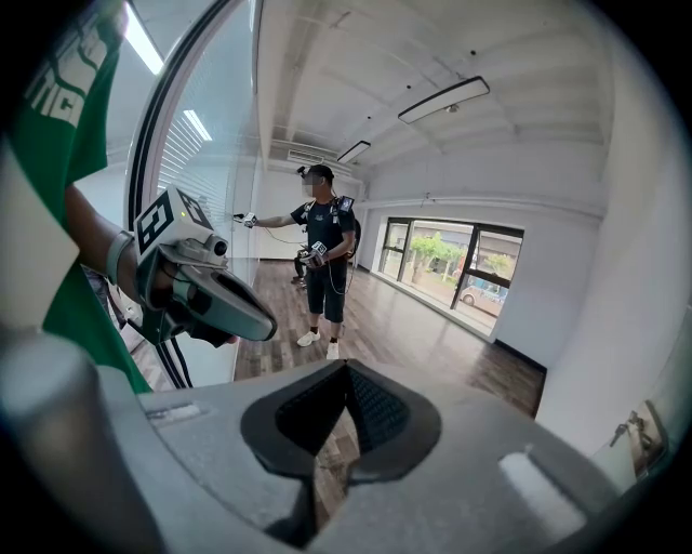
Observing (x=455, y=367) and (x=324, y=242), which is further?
(x=455, y=367)

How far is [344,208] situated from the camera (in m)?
1.109

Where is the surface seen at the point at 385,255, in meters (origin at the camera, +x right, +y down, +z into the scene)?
(1.101, -0.629, 4.728)

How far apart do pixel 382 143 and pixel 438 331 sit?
384.9 centimetres

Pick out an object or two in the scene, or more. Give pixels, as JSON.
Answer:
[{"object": "bystander", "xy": [322, 260]}]

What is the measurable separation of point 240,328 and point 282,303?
2357mm

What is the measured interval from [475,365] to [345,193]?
4.832 m

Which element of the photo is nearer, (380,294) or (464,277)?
(464,277)

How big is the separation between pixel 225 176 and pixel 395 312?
2738 millimetres

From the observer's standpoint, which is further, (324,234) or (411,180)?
(411,180)

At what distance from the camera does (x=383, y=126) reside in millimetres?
2358

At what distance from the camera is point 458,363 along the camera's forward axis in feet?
5.100

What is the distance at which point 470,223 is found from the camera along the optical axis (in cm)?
252.3

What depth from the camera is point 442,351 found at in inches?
69.35

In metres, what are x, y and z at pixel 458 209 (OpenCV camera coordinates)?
(2.048, -1.255, 2.564)

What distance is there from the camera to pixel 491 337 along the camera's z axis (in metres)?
1.951

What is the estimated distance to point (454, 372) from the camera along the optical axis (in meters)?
1.403

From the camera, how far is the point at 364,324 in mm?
2173
